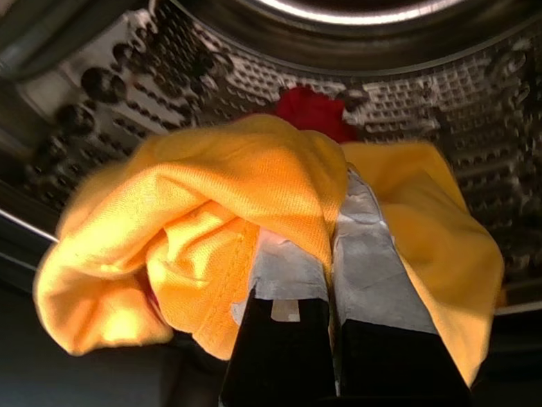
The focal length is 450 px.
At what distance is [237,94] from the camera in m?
0.485

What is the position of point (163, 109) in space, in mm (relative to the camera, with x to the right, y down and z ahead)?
(-105, -92, 438)

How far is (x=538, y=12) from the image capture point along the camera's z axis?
0.426 m

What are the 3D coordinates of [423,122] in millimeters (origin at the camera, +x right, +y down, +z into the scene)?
(148, -79, 429)

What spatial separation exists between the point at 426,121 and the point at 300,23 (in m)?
0.197

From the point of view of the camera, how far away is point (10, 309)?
0.212 metres

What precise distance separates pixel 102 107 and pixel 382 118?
0.885ft

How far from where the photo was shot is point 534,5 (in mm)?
433

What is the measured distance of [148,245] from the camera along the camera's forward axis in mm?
139

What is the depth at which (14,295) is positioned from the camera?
0.703 feet

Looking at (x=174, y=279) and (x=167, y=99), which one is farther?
(x=167, y=99)

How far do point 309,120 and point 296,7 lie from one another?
0.684 feet

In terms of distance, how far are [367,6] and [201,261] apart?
1.528 feet

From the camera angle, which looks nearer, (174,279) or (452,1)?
(174,279)

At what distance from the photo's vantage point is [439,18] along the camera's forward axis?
1.588 feet

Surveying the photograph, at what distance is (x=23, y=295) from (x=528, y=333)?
239 millimetres

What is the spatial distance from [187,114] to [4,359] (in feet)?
0.969

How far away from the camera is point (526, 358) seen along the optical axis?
20.0cm

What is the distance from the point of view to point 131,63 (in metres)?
0.438

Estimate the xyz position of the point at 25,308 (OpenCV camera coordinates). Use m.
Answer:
(-0.119, 0.050, 0.216)
